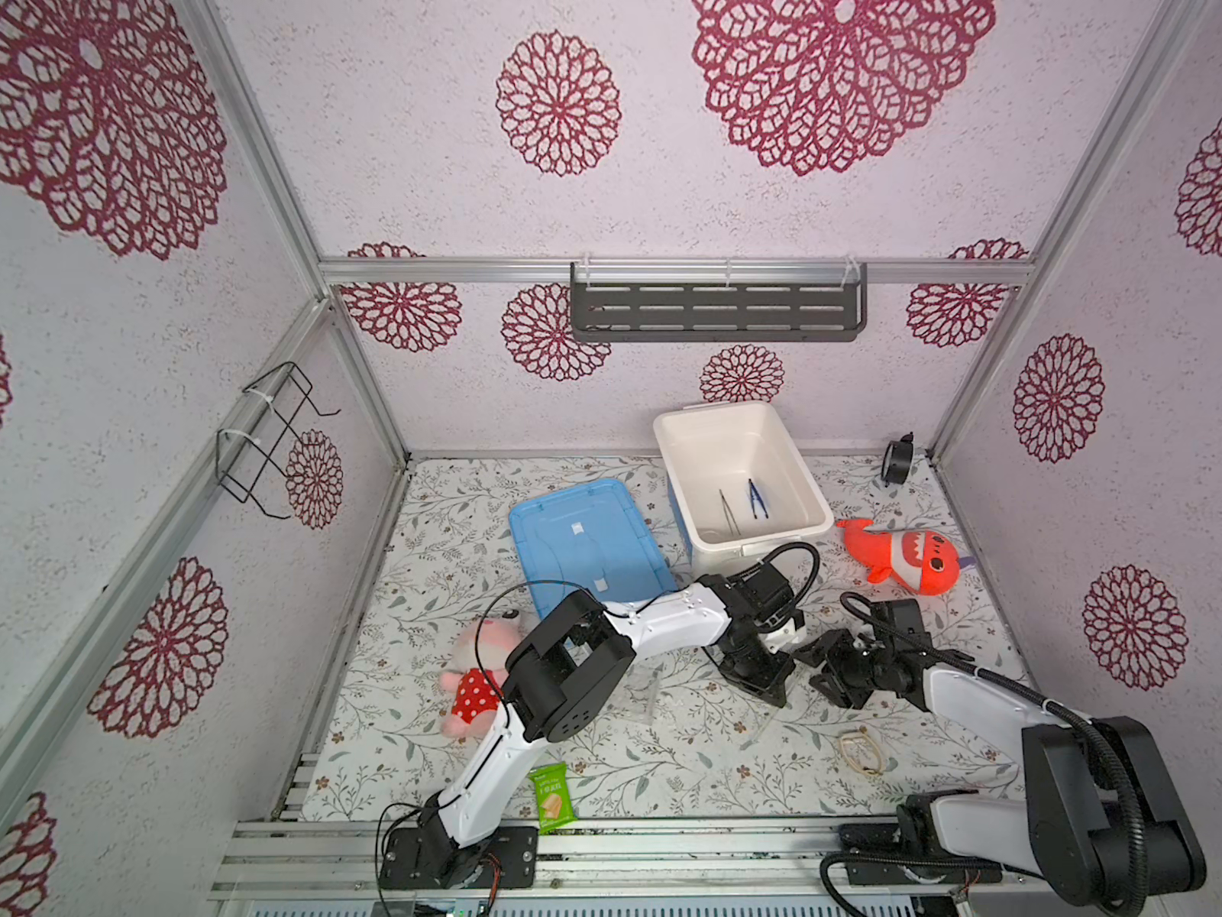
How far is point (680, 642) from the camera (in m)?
0.651
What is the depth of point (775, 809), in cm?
79.7
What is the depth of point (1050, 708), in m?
0.497
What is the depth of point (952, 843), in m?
0.625
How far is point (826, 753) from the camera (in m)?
0.848
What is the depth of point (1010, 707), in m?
0.528
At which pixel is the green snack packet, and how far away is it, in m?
(555, 804), 0.786 m
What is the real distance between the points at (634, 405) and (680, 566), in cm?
36.7
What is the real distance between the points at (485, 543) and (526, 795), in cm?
46.4
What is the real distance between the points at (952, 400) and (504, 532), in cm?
95.5
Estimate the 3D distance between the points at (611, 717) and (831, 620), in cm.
41.2
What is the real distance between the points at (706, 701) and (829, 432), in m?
0.679
